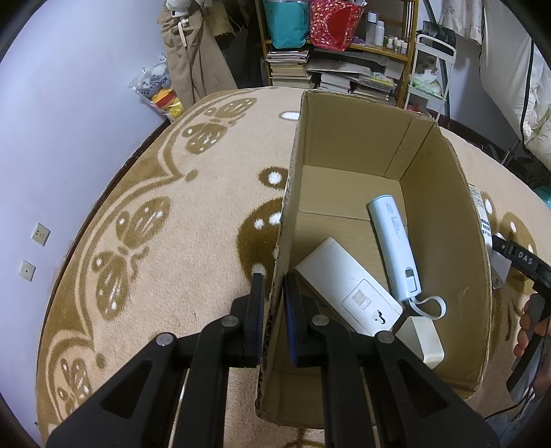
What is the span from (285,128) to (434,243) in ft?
0.906

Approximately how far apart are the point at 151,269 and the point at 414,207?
0.321 m

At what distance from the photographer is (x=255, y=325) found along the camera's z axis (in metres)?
0.079

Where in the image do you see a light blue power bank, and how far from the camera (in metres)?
[394, 247], 0.184 metres

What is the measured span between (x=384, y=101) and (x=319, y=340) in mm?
1158

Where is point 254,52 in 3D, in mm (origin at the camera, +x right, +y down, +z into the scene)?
(-93, -894, 836)

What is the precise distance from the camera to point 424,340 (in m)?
0.118

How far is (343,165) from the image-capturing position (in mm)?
249

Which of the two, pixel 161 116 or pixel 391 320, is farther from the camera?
pixel 161 116

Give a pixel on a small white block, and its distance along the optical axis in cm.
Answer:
(422, 341), 11.8 cm

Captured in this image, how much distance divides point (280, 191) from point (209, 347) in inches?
8.47

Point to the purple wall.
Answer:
(52, 121)

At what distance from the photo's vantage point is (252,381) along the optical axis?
0.529 feet

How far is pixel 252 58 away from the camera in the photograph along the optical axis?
0.866 metres

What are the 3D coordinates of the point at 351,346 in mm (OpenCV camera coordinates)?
(28, 43, 63)

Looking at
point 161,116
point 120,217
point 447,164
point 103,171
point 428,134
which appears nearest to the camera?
point 447,164

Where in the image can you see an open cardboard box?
[292,193]

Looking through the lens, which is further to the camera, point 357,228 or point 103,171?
point 103,171

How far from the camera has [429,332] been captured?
0.401 ft

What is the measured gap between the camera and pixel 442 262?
0.142 m

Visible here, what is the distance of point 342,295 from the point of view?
0.177 metres
